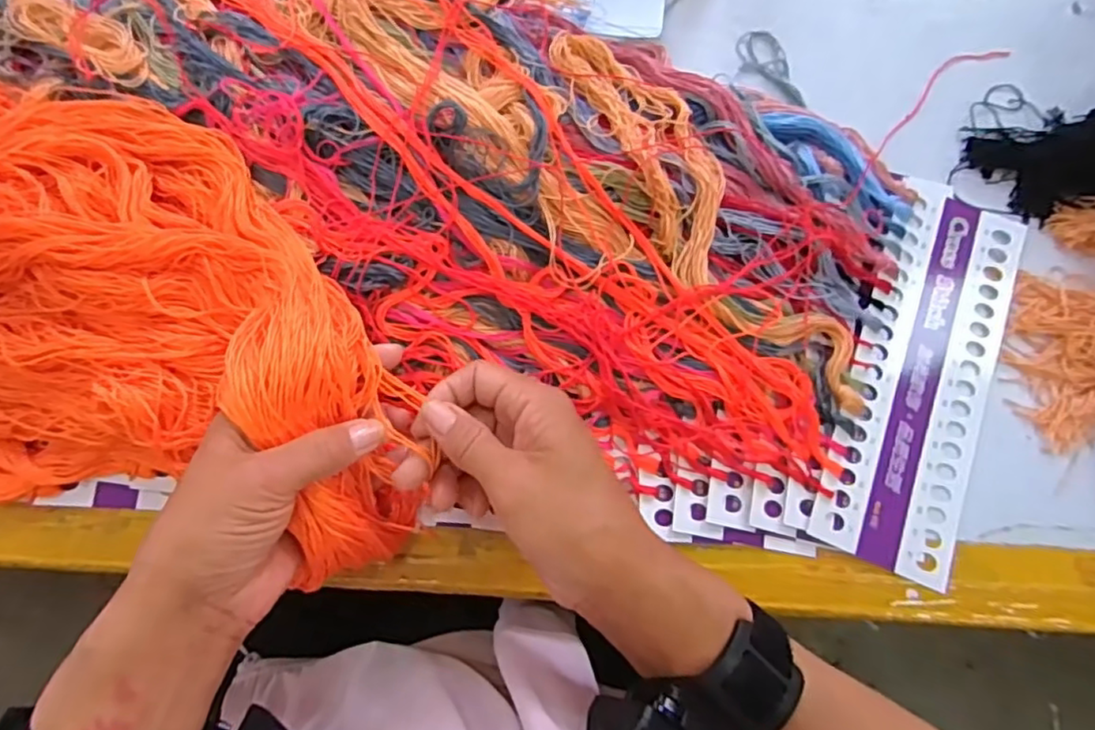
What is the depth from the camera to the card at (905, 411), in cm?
37.4
